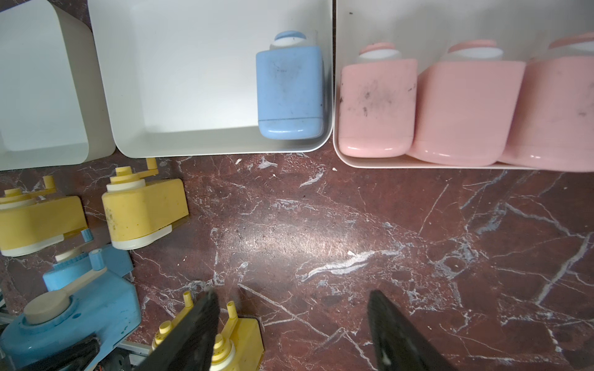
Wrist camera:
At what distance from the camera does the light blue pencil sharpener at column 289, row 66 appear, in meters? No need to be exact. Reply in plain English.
Estimated at 0.16 m.
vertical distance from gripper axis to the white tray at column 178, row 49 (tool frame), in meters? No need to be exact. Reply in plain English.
Estimate: 0.11 m up.
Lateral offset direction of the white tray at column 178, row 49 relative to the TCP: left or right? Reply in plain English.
Left!
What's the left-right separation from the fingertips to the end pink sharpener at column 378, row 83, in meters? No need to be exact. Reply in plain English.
It comes to 0.06 m to the right.
